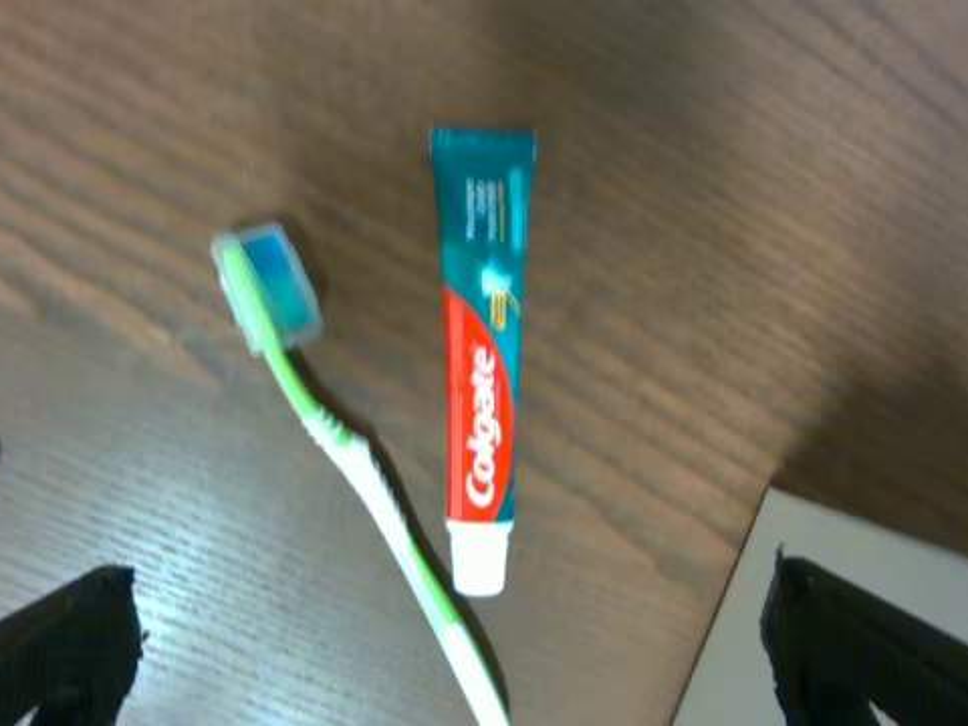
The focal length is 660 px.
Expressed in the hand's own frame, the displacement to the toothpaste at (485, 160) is 1.5 cm to the right, 3.9 cm up and 14.4 cm forward.
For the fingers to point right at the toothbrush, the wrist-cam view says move up.
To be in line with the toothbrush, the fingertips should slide 5.2 cm to the left.
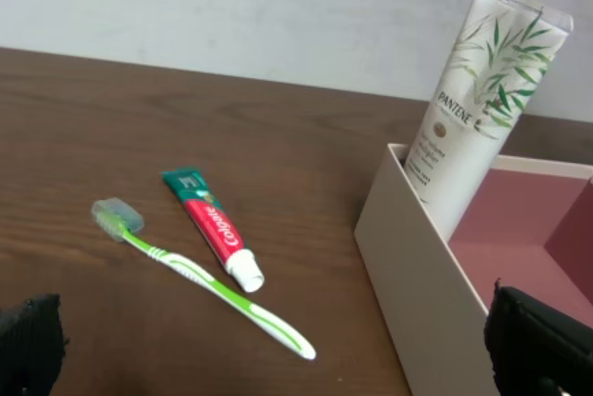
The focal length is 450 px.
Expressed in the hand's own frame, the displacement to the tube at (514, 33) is 13.3 cm to the right, 2.7 cm up and 17.1 cm forward.
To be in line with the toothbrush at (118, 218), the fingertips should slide 10.7 cm to the left.
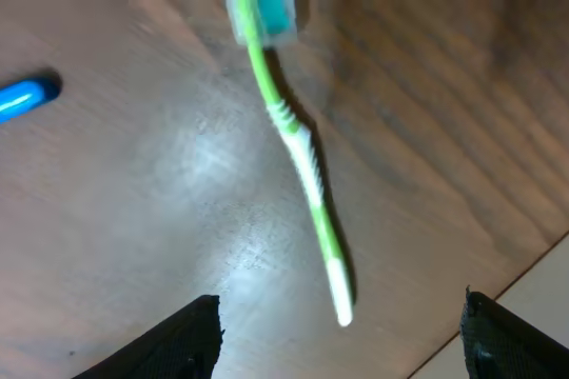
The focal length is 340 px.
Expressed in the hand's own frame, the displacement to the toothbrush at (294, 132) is 1.6 cm to the left, 2.9 cm up and 7.5 cm forward.
